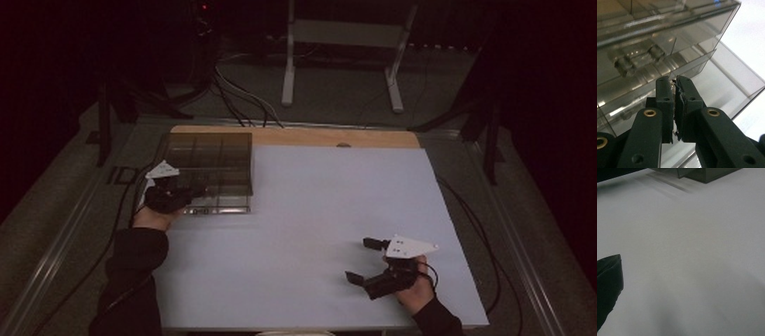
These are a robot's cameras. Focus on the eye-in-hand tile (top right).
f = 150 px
Q1. Could you estimate how far the spot at pixel <727, 56> is from the camera?
1. 28.0 cm
2. 13.2 cm
A1. 1

Q2. What distance separates the spot at pixel <708, 89> from the camera?
1. 22.0 cm
2. 44.4 cm
A2. 1

Q3. How far away does the spot at pixel <711, 157> sit from the point where this was shot?
1. 4.1 cm
2. 6.6 cm
A3. 2

Q4. please estimate depth for the spot at pixel <728, 61>
1. 44.5 cm
2. 27.1 cm
A4. 2

Q5. What's the distance to the spot at pixel <601, 39> from the camera position?
1. 7.5 cm
2. 2.9 cm
3. 1.8 cm
4. 4.7 cm
A5. 1

Q6. Determine whether the spot at pixel <678, 50> is positioned at a distance of less than 10 cm from the camera.
1. Yes
2. No
A6. 2

